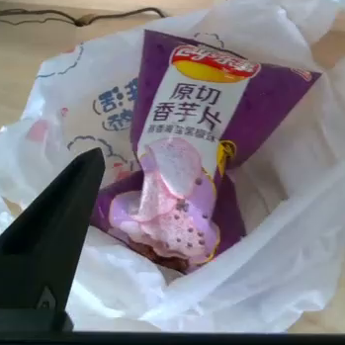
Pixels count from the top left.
Q1. Estimate depth: the chip packet @ (x=219, y=102).
A1. 21.8 cm

Q2. Estimate depth: the surface at (x=96, y=298).
A2. 19.7 cm

Q3. Estimate depth: the surface at (x=212, y=31).
A3. 31.2 cm

Q4. Estimate depth: the surface at (x=297, y=178).
A4. 25.3 cm

Q5. Estimate depth: the surface at (x=83, y=283).
A5. 20.1 cm

Q6. Estimate depth: the surface at (x=220, y=305).
A6. 18.9 cm

